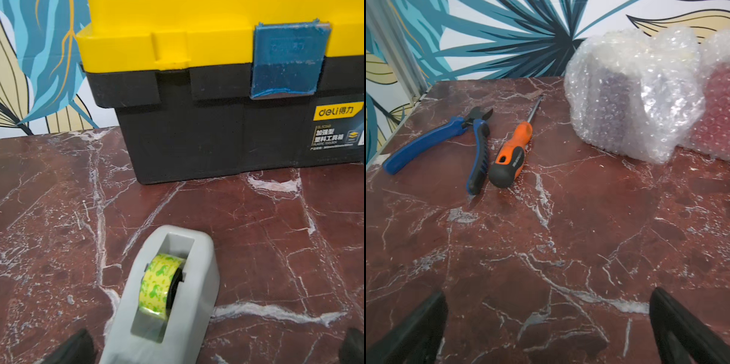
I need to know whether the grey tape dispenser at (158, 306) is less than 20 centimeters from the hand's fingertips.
Yep.
